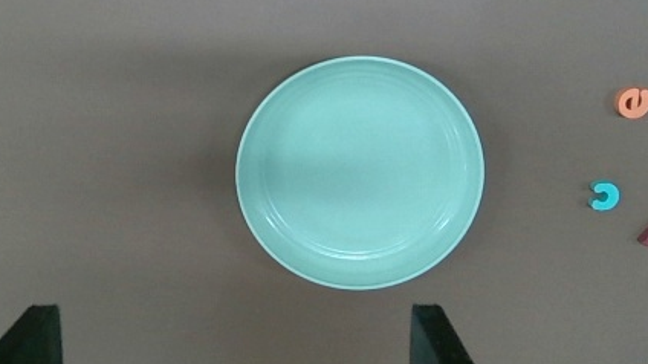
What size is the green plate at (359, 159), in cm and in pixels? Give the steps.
Physical span ~ 19.6 cm
Edge pixels: (237, 172), (483, 172)
Span in the image = 483 - 237 = 246 px
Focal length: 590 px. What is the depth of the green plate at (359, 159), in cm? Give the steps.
Depth = focal length * physical span / span in the image = 590 * 19.6 / 246 = 47.0 cm
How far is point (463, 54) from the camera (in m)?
0.473
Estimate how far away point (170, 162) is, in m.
0.505
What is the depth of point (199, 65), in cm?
48.5
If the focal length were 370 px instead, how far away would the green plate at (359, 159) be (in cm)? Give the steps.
Depth = focal length * physical span / span in the image = 370 * 19.6 / 246 = 29.5 cm
